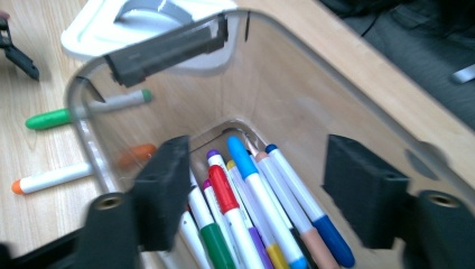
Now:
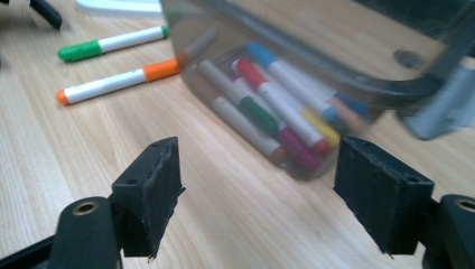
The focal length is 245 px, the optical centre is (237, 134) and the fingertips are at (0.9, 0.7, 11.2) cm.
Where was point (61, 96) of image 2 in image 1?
[15, 189]
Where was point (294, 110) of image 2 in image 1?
out of view
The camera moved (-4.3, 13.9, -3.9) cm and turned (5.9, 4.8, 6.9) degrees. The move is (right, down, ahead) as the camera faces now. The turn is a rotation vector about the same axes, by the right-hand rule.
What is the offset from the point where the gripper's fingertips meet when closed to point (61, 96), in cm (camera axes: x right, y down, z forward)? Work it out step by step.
In image 1: (15, 189)
Lens distortion: small
With the camera's turn undone = (15, 189) rotated by (-5.9, -4.8, -6.9) degrees = (-24, 254)
Parallax in y = 254 − 96 = 158 px
Pixels from centre = 254 − 134 = 120 px
Depth = (focal length × move down − pixels from centre × move ahead) ÷ parallax = (245 × 13.9 − 120 × (-3.9)) ÷ 158 = (3405.5 − (-468)) ÷ 158 = 3873.5 ÷ 158 = 24.5 cm
Right of the camera ≈ -17.8 cm
Down from the camera ≈ -3.8 cm
From the fingertips = (right, down, depth) − fingertips = (-17.8, -3.8, 24.5) − (0.9, 0.7, 11.2) = (-18.7, -4.5, 13.3) cm
If I closed now, would that point be between the fingertips? no
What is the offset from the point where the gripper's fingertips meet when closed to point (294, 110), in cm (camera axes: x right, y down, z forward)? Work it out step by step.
In image 1: out of view, so can't triangulate
Depth by eye ≈ 16.3 cm
Right of the camera = (x − centre x) × depth ÷ focal length = (294 − 237) × 16.3 ÷ 245 = 3.8 cm
Down from the camera = (y − centre y) × depth ÷ focal length = (110 − 134) × 16.3 ÷ 245 = -1.6 cm
From the fingertips = (right, down, depth) − fingertips = (3.8, -1.6, 16.3) − (0.9, 0.7, 11.2) = (2.9, -2.3, 5.1) cm
If I closed now, would that point be between the fingertips? no
